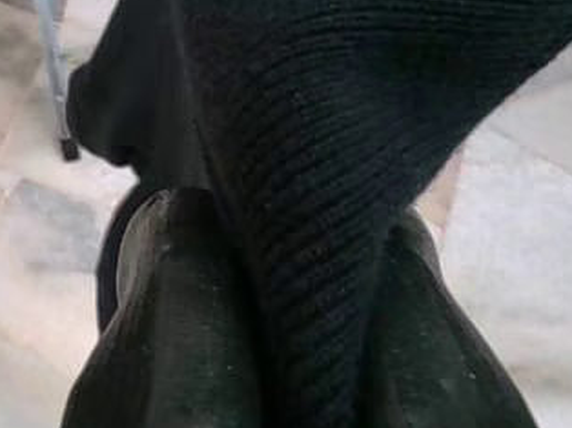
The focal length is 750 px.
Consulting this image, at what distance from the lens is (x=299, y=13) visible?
6.8cm

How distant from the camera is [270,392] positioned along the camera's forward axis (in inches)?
2.37

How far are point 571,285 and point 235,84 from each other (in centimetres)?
102.9

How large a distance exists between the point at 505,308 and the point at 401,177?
3.139 ft

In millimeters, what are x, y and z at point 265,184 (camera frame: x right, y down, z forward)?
(-2, -2, 62)

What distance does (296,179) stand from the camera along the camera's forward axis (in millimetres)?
61

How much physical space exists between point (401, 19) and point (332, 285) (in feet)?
0.084

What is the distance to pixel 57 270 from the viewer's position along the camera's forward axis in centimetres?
89.8

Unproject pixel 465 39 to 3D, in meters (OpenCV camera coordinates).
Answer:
(0.016, -0.016, 0.069)

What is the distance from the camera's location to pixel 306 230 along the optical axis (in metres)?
0.061

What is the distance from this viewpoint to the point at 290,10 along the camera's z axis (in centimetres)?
6.8

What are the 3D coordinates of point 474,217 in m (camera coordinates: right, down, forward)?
(0.260, 0.004, 1.059)

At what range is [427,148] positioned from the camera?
0.223 feet

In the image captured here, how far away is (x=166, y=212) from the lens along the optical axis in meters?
0.072

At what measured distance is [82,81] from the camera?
238 mm
